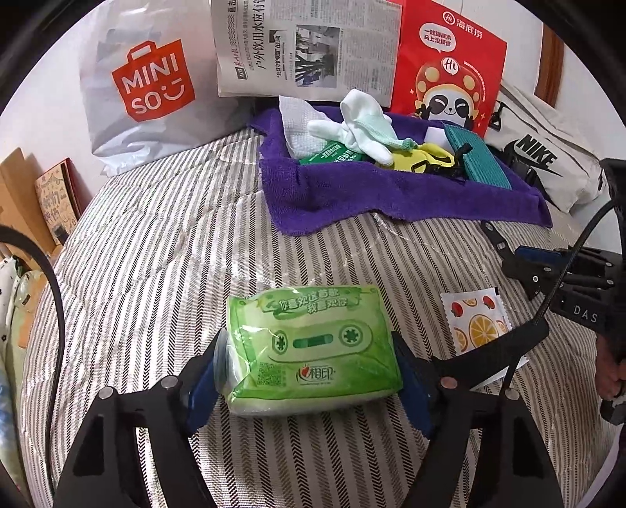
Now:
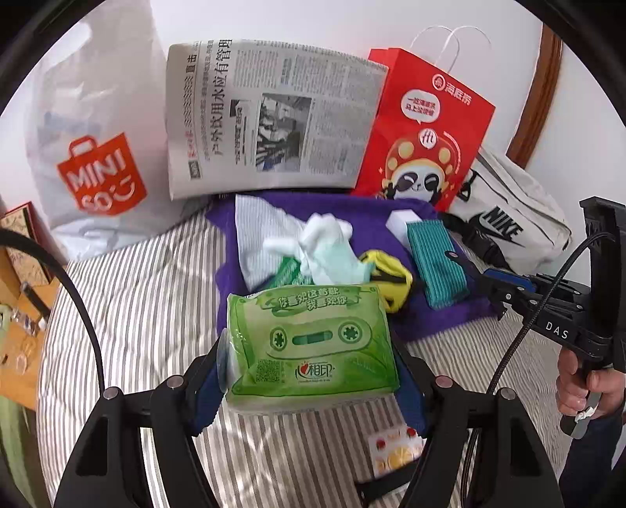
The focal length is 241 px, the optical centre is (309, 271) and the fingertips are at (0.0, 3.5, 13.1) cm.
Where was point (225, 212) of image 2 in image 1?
[268, 115]
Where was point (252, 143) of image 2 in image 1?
[291, 63]
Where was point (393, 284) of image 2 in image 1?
[438, 159]
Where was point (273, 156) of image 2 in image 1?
[311, 74]
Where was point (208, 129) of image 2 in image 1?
[251, 50]
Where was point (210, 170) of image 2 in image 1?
[255, 76]
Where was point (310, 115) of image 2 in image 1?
[340, 40]
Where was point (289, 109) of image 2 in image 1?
[321, 36]
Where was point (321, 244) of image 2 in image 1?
[363, 112]
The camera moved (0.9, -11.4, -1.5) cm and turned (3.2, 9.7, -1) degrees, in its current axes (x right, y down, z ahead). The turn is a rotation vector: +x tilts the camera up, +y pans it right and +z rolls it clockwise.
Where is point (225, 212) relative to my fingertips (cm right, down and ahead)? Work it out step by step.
Match in image 1: (268, 115)
Lens distortion: too large to triangulate
Depth by eye ≈ 26.8 cm
Right of the camera ≈ -10.0 cm
Down from the camera ≈ -7.0 cm
Offset = (right, down, depth) − fingertips = (-10.0, -7.0, 26.8) − (0.0, 3.5, 13.1) = (-10.0, -10.5, 13.7) cm
Between the fingers? no
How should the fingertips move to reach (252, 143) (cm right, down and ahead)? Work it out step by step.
Match in image 1: (291, 63)
Lens distortion: too large to triangulate
Depth by eye ≈ 25.7 cm
Right of the camera ≈ -6.8 cm
Down from the camera ≈ -15.6 cm
Offset = (right, down, depth) − fingertips = (-6.8, -15.6, 25.7) − (0.0, 3.5, 13.1) = (-6.8, -19.1, 12.6) cm
Between the fingers? no
